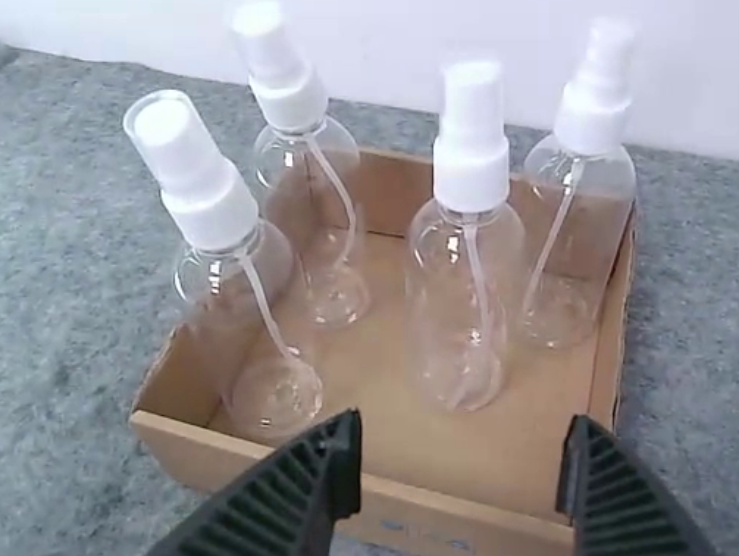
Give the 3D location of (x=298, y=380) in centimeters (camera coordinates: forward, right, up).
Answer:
(28.5, -3.0, -4.4)

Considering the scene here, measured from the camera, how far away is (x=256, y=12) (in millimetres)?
214

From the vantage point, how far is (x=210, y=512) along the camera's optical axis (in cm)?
9.5

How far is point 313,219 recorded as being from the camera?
0.32 metres

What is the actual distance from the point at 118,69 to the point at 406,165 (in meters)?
0.26

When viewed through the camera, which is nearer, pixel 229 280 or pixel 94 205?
pixel 229 280

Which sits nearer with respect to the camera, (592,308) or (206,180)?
(206,180)

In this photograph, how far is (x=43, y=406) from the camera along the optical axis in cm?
30.2

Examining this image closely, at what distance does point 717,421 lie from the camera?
0.846ft

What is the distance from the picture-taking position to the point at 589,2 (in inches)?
13.56

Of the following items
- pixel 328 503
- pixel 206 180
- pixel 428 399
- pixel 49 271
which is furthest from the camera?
pixel 49 271

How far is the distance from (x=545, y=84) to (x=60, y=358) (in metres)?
0.29

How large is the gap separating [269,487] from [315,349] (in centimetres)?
19.6

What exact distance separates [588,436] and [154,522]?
0.661ft

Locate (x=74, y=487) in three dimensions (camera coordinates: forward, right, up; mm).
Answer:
(276, -118, -85)

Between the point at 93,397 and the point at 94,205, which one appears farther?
the point at 94,205

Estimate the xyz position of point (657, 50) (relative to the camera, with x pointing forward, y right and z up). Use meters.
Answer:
(0.351, 0.155, 0.123)

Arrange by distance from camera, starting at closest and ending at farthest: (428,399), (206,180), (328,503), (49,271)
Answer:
(328,503) < (206,180) < (428,399) < (49,271)

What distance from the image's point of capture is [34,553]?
260 millimetres

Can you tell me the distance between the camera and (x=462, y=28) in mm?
379

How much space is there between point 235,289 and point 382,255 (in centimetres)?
12.8

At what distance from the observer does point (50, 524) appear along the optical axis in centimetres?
26.7

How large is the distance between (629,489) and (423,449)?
0.561 ft
